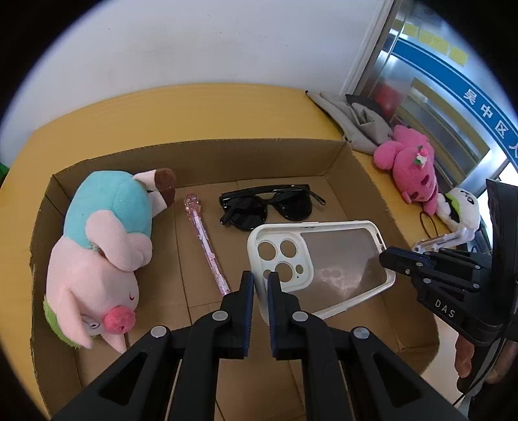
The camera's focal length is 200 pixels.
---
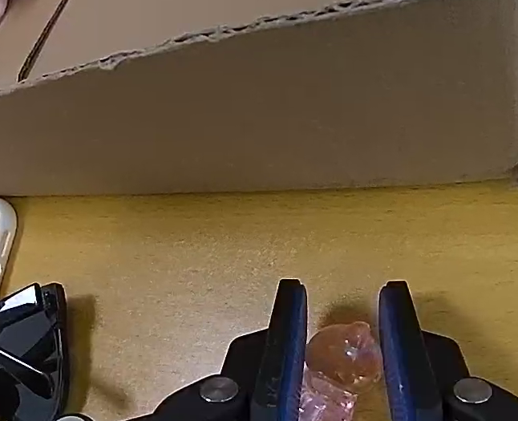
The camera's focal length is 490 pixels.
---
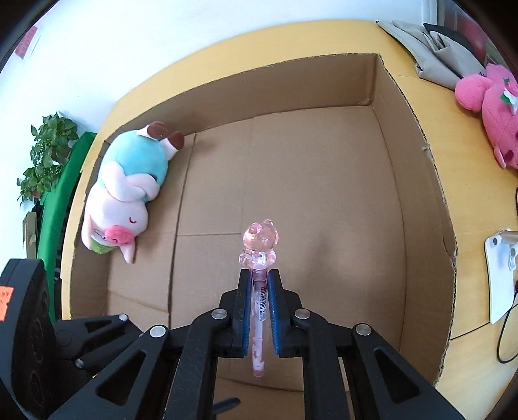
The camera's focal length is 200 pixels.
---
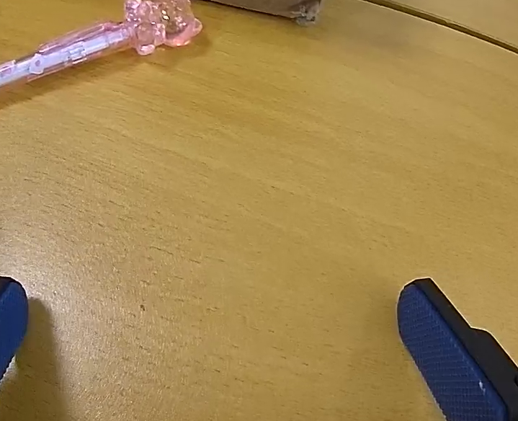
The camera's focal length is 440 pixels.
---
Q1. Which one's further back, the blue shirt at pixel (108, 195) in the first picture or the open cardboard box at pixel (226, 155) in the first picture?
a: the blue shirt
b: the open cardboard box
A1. b: the open cardboard box

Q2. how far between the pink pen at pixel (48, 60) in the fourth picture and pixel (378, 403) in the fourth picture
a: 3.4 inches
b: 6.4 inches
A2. b: 6.4 inches

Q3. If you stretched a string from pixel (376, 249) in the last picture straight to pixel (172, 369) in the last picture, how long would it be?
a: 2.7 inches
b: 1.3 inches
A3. a: 2.7 inches

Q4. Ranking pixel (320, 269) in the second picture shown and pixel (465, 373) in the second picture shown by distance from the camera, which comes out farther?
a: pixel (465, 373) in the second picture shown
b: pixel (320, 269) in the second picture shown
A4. b: pixel (320, 269) in the second picture shown

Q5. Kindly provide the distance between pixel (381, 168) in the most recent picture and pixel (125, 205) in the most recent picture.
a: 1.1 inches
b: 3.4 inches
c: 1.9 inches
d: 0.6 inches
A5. b: 3.4 inches

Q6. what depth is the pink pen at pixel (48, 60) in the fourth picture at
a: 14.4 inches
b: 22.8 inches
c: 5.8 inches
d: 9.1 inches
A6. c: 5.8 inches

